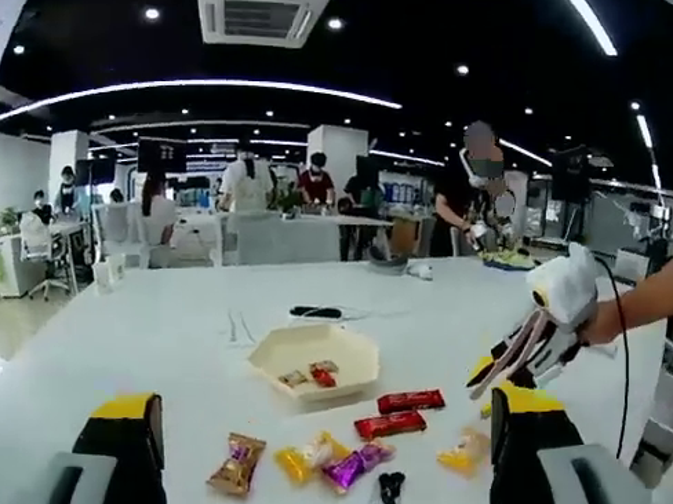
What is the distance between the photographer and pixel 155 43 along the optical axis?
220.6cm

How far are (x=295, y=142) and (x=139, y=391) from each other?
22.034 ft

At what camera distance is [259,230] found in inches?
46.63

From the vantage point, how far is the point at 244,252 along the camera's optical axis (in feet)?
3.770

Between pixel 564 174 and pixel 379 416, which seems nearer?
pixel 379 416

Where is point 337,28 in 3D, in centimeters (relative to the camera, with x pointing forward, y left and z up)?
(247.1, -4.2, 242.4)

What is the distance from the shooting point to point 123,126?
443.4 cm

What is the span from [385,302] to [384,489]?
1.919 ft

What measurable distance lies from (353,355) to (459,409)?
0.210 meters

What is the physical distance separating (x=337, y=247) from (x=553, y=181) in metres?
1.794

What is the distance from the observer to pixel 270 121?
5.522m

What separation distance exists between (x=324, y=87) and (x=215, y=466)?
14.887 ft

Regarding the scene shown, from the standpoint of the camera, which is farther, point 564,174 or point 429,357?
point 564,174

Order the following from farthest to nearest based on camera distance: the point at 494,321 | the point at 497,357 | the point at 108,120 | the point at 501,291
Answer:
1. the point at 108,120
2. the point at 501,291
3. the point at 494,321
4. the point at 497,357

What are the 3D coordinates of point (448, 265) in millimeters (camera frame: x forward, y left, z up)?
(1275, -519, -59)

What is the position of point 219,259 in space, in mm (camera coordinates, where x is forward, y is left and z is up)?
(1927, 814, -51)

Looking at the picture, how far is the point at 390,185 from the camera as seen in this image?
6.045m

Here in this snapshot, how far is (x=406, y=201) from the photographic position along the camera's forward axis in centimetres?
604.0

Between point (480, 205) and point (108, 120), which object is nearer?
point (480, 205)

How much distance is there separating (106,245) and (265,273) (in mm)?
1642

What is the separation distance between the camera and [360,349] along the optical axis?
49.7cm

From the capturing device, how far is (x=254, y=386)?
391 millimetres

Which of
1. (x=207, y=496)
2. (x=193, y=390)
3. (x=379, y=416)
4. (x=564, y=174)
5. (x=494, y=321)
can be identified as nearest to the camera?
(x=207, y=496)
